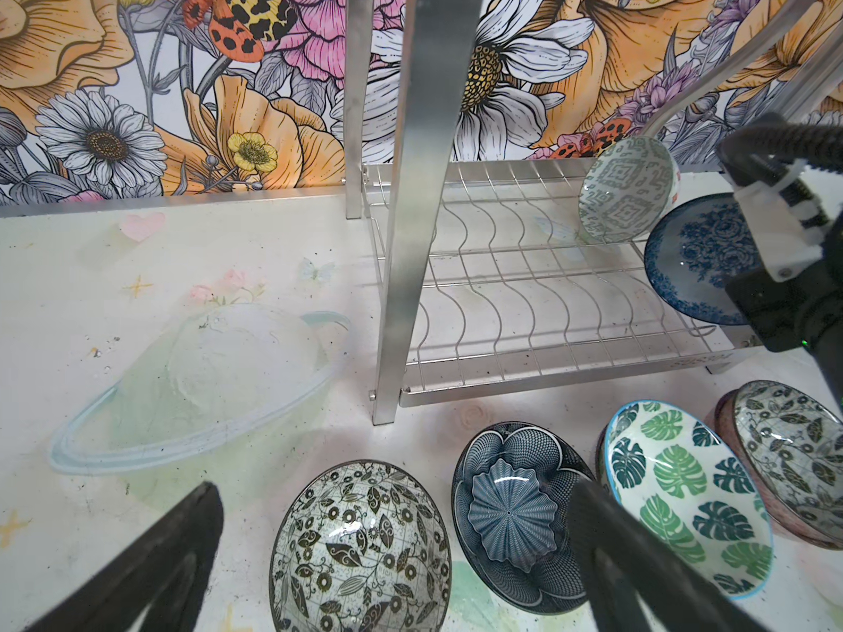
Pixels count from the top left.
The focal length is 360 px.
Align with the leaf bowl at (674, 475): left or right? Right, as far as I can tell.
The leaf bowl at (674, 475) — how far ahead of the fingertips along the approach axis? Roughly 14.7 centimeters ahead of the tips.
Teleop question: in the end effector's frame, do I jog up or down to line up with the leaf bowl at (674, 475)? It's down in the gripper's frame.
